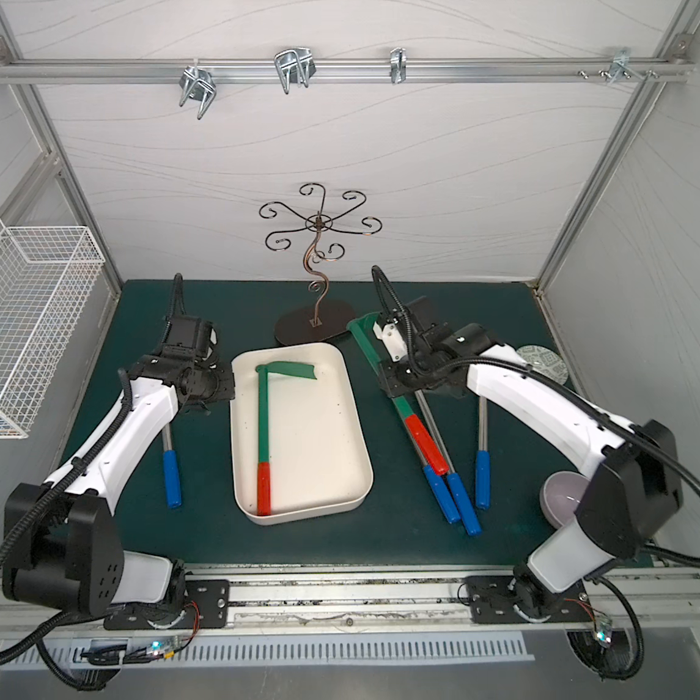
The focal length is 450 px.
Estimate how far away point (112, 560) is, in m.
0.446
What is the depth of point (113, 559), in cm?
44.9
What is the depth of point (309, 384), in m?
1.027
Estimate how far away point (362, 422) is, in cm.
89.0
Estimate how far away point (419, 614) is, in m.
0.743
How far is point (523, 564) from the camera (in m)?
0.663
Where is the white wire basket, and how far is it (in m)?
(20, 294), 0.777 m
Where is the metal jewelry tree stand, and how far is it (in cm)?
(317, 221), 90.9 cm
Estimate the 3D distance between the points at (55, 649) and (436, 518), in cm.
67.4
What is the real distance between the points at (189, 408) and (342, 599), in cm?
42.0
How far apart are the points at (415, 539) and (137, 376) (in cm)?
59.0
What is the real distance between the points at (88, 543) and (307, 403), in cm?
62.4
